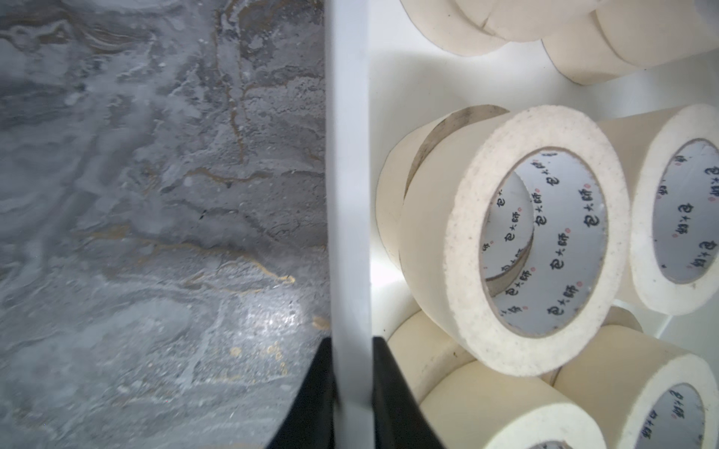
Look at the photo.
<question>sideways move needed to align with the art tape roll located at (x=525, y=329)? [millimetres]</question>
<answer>right by 75 millimetres</answer>
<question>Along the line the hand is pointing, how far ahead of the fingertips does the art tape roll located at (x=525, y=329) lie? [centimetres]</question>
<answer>1.3 centimetres</answer>
